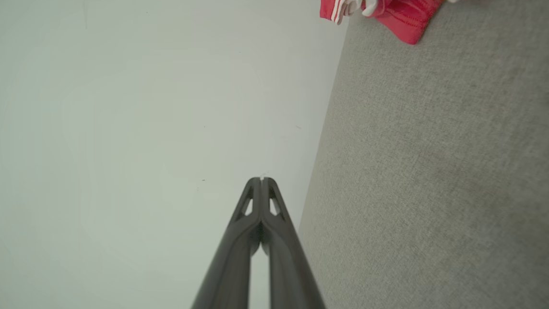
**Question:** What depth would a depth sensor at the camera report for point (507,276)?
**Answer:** ~113 mm.

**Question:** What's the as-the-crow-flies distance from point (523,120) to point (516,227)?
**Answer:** ~51 mm.

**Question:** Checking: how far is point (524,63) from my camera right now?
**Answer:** ~114 mm.

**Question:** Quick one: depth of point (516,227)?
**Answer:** ~111 mm.

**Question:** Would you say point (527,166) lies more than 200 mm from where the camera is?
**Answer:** No.

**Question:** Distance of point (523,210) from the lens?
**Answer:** ~109 mm.

